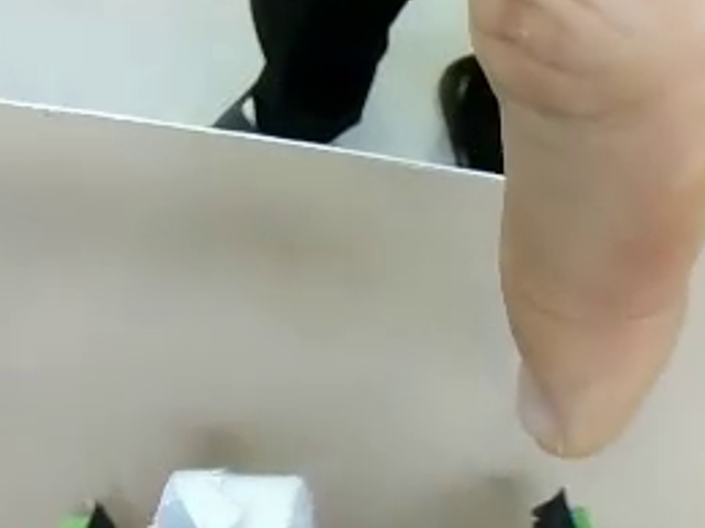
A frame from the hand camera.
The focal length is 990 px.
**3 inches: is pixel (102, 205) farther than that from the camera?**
Yes.

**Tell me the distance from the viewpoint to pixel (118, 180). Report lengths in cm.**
16.4 centimeters.

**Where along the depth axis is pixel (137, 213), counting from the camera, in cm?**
16.3 centimeters.

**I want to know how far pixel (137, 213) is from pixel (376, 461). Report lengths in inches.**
2.3 inches.

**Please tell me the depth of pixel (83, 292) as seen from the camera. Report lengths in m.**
0.160 meters.

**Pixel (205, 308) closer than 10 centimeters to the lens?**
No.

